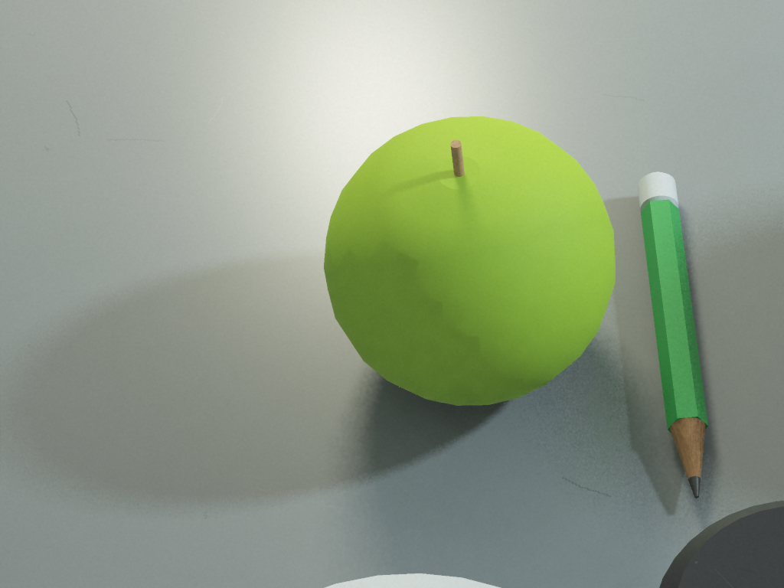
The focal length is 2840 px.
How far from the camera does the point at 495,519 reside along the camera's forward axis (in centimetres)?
67.7

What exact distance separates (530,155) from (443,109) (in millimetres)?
97

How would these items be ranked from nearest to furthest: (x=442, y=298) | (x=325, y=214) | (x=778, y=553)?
1. (x=778, y=553)
2. (x=442, y=298)
3. (x=325, y=214)

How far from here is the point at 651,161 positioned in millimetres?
742

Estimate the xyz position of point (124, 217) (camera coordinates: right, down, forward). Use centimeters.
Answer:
(-7.1, -2.0, 74.8)

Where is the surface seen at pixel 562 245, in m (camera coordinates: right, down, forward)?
(0.039, -0.011, 0.658)

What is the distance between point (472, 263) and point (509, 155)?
3.0 centimetres

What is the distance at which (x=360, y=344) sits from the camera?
67.5 cm

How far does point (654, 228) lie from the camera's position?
0.716 metres

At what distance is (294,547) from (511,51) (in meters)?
0.167

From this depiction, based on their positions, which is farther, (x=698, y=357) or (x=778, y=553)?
(x=698, y=357)

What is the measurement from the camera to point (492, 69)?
768mm

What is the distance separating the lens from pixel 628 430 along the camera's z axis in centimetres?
68.9

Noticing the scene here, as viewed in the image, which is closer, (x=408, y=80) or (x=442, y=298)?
(x=442, y=298)

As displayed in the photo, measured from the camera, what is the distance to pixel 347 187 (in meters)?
0.677

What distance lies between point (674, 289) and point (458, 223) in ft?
0.248

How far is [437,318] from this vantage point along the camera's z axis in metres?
0.654
